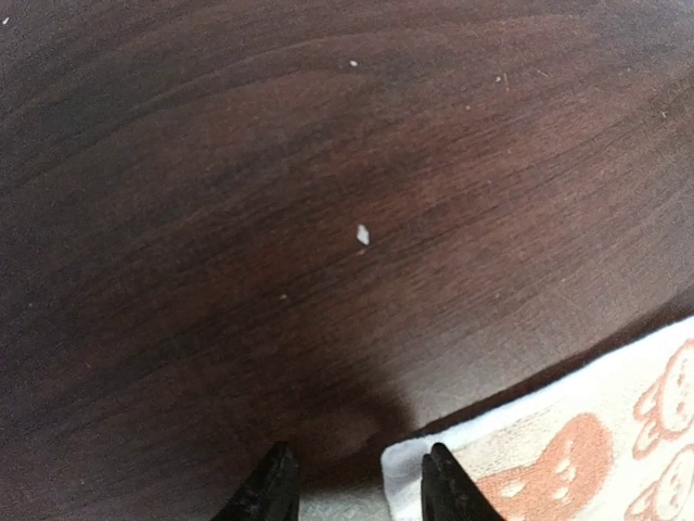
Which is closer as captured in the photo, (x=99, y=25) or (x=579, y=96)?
(x=99, y=25)

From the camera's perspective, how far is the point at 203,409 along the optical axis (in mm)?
91

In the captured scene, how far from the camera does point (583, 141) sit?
111 mm

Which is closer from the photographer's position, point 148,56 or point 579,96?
point 148,56

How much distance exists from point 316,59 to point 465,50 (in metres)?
0.050

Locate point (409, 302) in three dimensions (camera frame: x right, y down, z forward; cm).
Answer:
(1.5, 0.9, 10.0)

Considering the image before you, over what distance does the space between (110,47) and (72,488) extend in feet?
0.488

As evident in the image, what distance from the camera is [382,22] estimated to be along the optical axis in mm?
100

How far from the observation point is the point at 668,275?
0.118 m

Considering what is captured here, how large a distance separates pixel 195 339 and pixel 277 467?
0.131 ft

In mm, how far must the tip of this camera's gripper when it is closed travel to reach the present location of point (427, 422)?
23

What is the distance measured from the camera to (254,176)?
0.308 ft

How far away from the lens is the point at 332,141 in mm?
97

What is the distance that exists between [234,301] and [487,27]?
124mm

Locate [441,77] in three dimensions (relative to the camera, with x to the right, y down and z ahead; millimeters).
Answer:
(27, -61, 102)

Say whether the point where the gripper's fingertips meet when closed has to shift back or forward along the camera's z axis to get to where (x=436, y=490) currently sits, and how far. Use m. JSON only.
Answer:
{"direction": "back", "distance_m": 0.025}

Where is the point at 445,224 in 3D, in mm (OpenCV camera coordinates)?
(25, -13, 102)

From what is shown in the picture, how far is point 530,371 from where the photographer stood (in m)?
0.106

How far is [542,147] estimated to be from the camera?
10.7 cm

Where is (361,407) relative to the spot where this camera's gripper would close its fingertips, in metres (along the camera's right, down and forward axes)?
(0.000, -0.015, 0.004)

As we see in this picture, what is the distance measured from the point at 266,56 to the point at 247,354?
8.6cm

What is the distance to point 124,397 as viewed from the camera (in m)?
0.087

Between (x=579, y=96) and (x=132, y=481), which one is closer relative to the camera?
(x=132, y=481)

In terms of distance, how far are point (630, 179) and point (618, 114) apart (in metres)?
0.028

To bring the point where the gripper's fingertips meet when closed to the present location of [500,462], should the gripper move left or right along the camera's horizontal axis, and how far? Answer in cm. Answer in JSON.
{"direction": "right", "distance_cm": 4.7}
